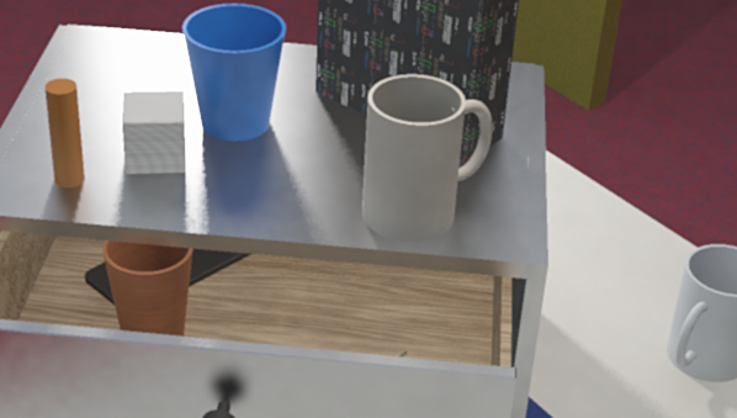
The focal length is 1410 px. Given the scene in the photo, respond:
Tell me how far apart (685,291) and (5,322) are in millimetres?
681

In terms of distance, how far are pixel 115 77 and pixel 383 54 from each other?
26.4 centimetres

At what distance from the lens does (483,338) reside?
123.5 cm

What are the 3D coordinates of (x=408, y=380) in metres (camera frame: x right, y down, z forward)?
(0.030, 0.126, 1.040)

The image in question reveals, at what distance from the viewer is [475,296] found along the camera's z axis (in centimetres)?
128.2

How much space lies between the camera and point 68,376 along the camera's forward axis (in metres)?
1.068

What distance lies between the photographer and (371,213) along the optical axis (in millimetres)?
1134

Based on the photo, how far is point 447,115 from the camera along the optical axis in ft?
3.711

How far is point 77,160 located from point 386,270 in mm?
311

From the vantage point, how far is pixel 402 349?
3.995 feet

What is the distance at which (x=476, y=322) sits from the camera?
4.108ft

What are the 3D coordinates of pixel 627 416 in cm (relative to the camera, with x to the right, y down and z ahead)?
(25.4, 20.3, 138.1)

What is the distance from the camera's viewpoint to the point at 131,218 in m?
1.138

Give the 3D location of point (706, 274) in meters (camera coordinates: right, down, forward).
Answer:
(0.347, 0.067, 1.449)

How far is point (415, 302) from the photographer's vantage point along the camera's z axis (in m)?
1.271
